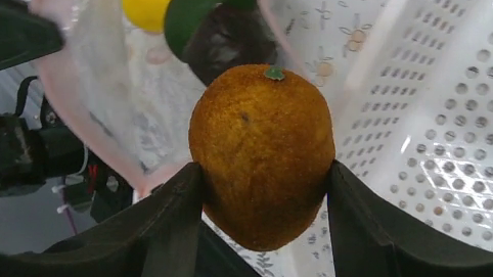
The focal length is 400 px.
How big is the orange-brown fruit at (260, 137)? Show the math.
True size ≈ 6.5 cm
Edge pixels: (253, 64), (273, 249)
Size in the image = √((273 - 253)² + (249 - 64)²) = 186 px
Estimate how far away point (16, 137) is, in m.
0.42
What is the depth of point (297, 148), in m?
0.13
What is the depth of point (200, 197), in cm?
13.1
